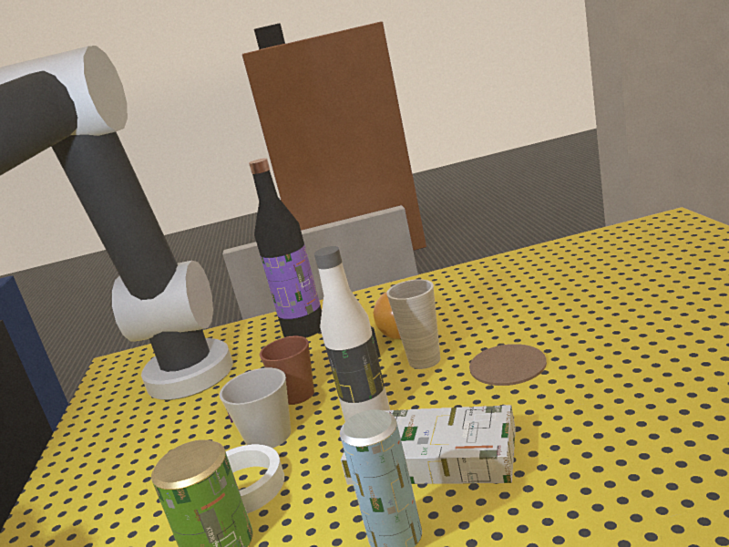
### hey which is further back, the spot at (588, 398) or the bottle @ (284, 259)
The bottle @ (284, 259).

### hey which is further back, the spot at (447, 539) or the cup @ (292, 366)
The cup @ (292, 366).

### hey which is further back, the spot at (363, 417) or the spot at (253, 415)
The spot at (253, 415).

### hey which is further back, the spot at (724, 366) or the spot at (449, 295)
The spot at (449, 295).

### Estimate, in the real 3D scene, the distance from the cup @ (292, 366) to the spot at (449, 295). I need it in inches.
About 14.4 inches.

### distance camera the spot at (172, 340)
I need it in inches.
About 40.1 inches.

### Give me the direct distance from the bottle @ (284, 259) to the spot at (253, 415). I need it in inches.
About 12.9 inches.

